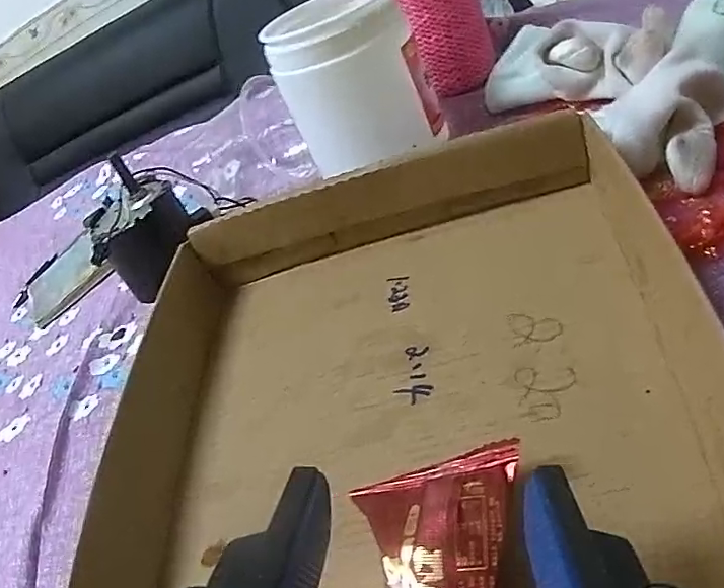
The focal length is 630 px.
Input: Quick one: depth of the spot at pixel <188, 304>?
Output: Roughly 29.5 cm from the viewpoint.
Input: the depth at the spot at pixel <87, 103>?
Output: Close to 142.1 cm.
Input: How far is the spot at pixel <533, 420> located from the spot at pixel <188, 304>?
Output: Around 17.5 cm, point to point.
